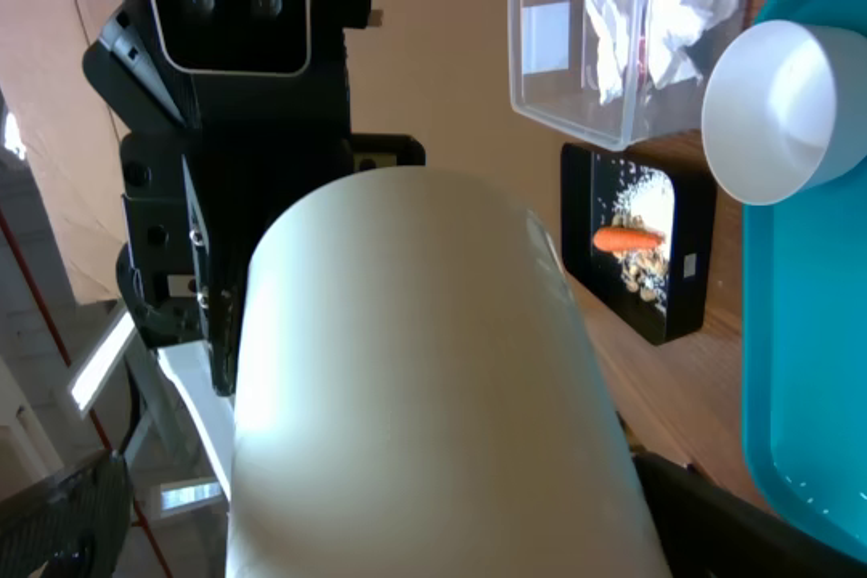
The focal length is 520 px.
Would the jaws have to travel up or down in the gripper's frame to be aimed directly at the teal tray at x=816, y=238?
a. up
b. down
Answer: b
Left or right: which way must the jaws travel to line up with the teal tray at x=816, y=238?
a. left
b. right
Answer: b
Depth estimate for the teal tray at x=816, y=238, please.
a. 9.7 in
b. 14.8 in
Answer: b
